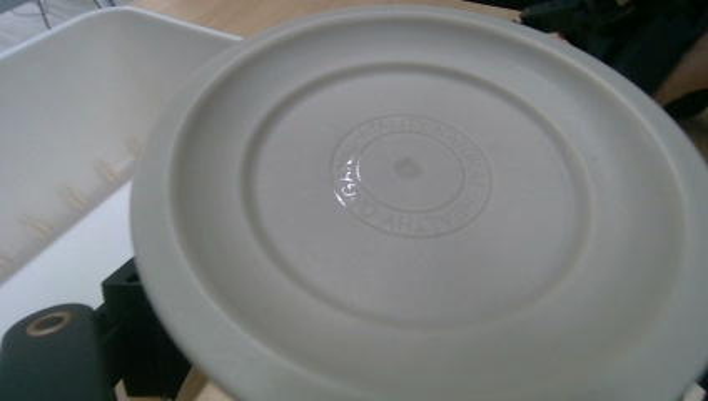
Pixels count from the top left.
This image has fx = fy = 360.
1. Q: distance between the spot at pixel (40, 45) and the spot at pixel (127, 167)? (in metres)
0.081
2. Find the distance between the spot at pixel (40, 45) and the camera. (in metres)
0.190
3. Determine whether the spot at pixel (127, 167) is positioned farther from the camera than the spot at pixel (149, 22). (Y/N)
Y
